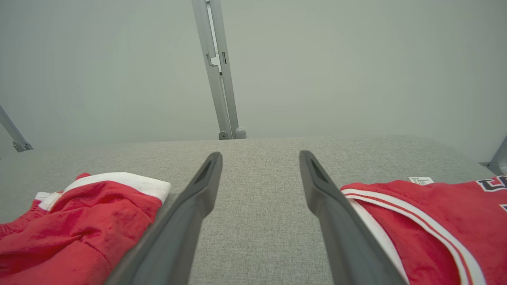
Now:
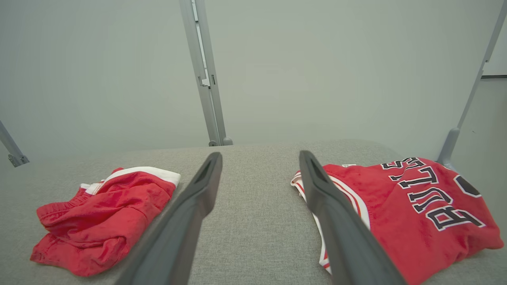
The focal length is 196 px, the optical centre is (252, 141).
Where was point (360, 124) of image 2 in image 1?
[402, 116]
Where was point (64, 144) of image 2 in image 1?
[65, 132]
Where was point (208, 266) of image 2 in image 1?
out of view
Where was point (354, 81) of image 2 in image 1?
[400, 61]
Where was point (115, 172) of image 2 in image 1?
[78, 179]
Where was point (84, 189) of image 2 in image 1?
[38, 201]
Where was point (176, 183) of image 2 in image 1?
[162, 197]
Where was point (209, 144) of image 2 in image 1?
[219, 135]
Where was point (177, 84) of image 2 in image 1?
[182, 65]
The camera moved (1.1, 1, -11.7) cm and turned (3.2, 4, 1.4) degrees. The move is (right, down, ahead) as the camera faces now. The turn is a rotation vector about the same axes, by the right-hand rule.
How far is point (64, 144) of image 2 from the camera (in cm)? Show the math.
In image 1: (65, 132)
Lens distortion: too large to triangulate
Depth ≈ 86.9 cm
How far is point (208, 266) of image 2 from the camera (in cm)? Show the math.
In image 1: out of view, so can't triangulate
Depth ≈ 23.2 cm
